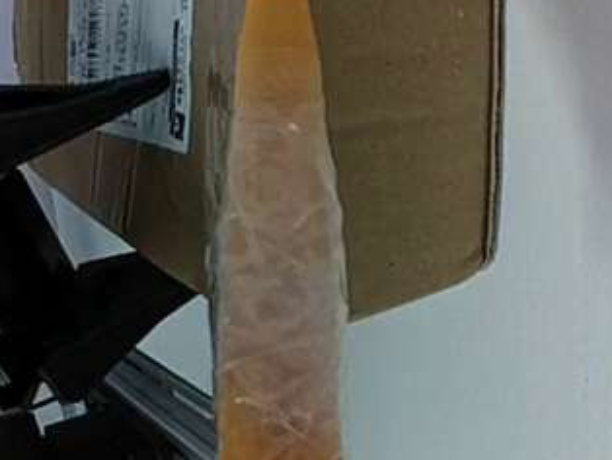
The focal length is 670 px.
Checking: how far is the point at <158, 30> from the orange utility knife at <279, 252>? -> 133 mm
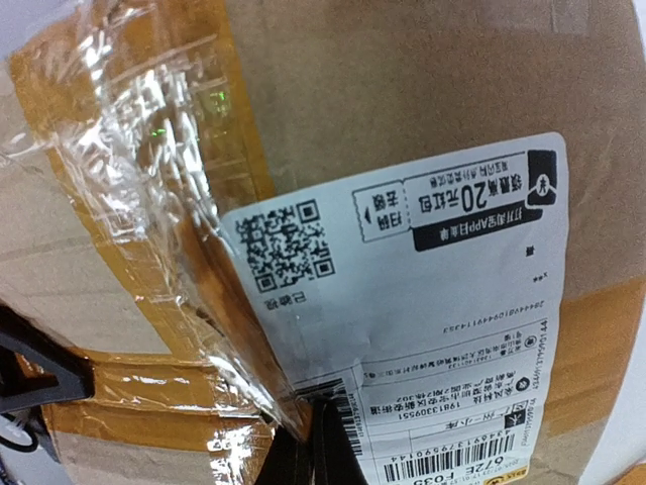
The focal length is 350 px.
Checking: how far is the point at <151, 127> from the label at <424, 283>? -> 75 mm
